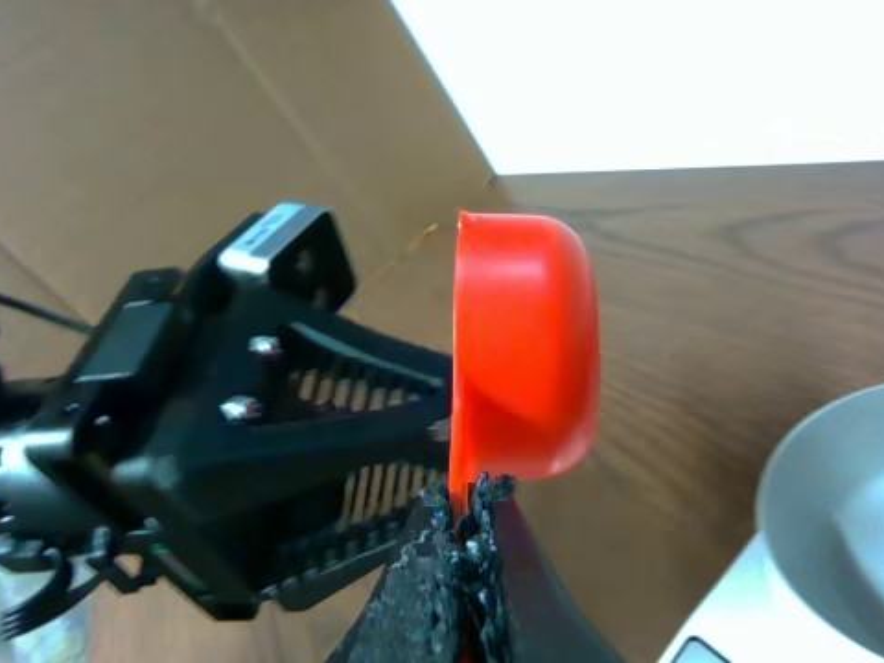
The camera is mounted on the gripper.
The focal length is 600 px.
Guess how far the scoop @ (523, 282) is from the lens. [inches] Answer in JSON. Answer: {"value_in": 4.3}
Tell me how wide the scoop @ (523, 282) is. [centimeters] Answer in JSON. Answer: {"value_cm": 2.7}
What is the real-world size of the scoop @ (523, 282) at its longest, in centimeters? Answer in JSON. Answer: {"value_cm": 5.2}
